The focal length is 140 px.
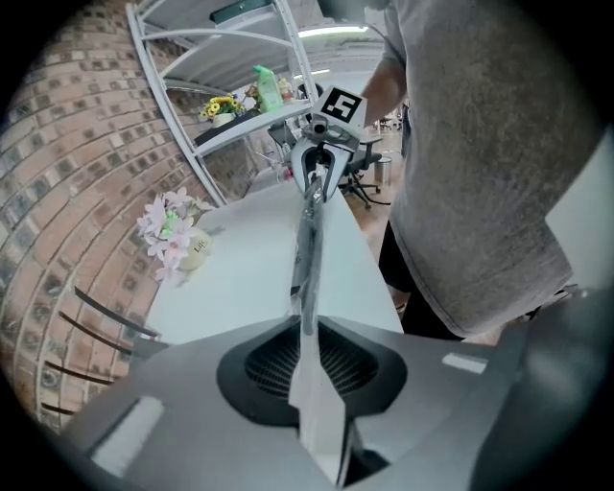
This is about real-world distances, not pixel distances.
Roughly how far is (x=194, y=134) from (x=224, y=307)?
896mm

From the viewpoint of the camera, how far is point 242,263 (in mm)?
311

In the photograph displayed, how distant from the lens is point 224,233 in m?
0.419

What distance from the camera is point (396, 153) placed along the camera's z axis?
224.8cm

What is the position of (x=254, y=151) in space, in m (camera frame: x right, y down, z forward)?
(-0.529, -0.946, 1.304)

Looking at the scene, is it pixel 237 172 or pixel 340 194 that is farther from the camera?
pixel 237 172

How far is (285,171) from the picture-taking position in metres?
0.910

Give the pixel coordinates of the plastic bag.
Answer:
[310, 388]

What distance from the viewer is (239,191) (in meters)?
0.982

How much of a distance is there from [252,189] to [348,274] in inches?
41.34

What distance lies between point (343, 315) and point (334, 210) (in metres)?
0.246

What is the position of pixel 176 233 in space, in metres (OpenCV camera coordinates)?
(-0.280, -0.021, 0.249)

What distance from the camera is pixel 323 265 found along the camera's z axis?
0.838 feet

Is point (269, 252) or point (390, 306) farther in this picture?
point (269, 252)

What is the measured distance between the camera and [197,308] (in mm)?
254

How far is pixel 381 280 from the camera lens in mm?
209

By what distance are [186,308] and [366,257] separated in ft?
1.319

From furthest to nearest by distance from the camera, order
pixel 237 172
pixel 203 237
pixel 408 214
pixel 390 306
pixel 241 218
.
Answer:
pixel 237 172
pixel 241 218
pixel 203 237
pixel 408 214
pixel 390 306
